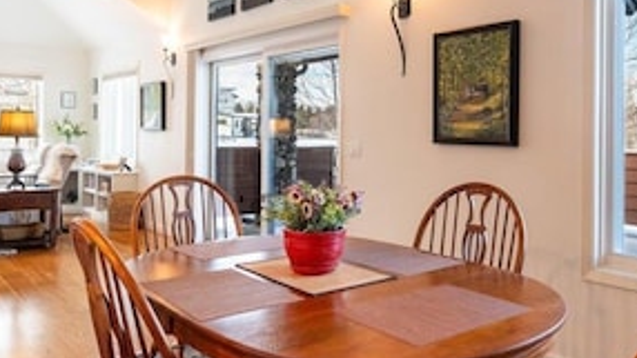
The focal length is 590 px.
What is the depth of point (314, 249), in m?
1.906
